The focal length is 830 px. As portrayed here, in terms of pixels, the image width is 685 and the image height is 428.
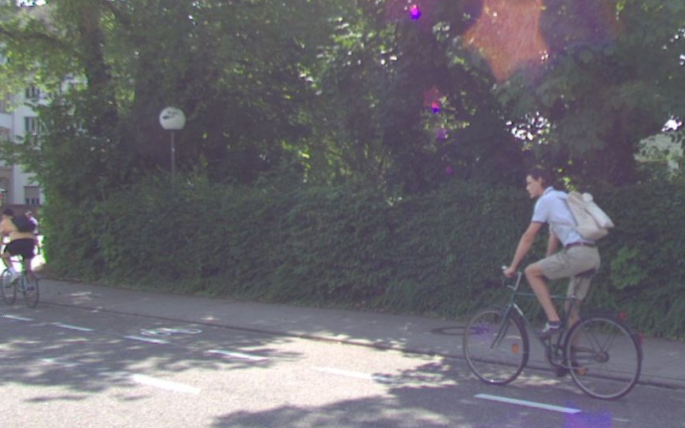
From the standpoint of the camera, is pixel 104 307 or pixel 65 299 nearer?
pixel 104 307

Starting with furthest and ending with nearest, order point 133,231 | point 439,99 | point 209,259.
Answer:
point 133,231 > point 209,259 > point 439,99

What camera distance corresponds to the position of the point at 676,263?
9.52 meters

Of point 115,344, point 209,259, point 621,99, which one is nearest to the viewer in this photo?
point 621,99

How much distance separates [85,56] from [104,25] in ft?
7.80

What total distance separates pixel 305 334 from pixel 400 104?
3.70 meters

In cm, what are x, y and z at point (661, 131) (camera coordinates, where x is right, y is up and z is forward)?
(436, 111, 1089)

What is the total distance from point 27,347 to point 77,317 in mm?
3909

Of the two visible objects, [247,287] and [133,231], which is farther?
[133,231]

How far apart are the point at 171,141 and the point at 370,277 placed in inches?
384

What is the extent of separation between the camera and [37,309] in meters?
16.1

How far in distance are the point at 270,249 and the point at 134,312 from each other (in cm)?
251

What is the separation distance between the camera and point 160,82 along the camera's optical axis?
21.2 meters

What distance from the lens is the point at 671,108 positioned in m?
9.30

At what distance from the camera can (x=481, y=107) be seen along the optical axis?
44.9 feet

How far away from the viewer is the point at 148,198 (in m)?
17.7

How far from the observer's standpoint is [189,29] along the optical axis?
1772 cm

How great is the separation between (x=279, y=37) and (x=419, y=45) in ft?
21.6

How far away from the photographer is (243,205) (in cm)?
1640

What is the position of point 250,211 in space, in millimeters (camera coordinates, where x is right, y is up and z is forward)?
(-1634, 46, 15508)

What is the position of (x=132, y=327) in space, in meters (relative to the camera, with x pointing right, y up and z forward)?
(-3.11, -1.66, 13.08)

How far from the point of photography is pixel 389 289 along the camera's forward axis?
43.1ft

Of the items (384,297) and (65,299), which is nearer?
(384,297)
